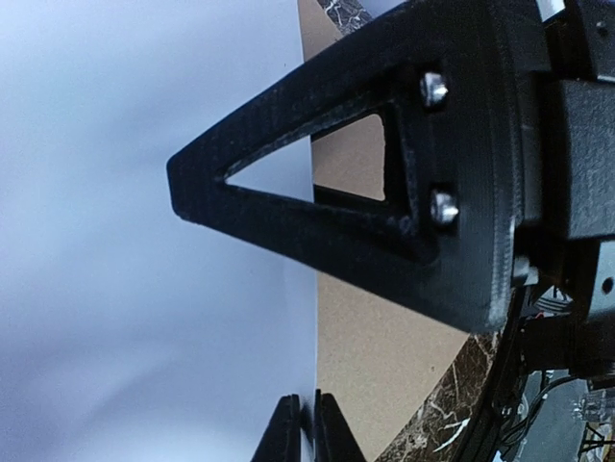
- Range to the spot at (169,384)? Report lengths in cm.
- About 14 centimeters.
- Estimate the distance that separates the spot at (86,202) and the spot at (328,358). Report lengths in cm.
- It comes to 16 centimeters.
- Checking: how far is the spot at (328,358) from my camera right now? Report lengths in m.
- 0.19 meters.
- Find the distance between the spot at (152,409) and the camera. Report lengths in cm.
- It's about 13 centimeters away.
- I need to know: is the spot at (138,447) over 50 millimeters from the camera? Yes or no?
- Yes.
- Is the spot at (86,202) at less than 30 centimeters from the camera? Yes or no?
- Yes.
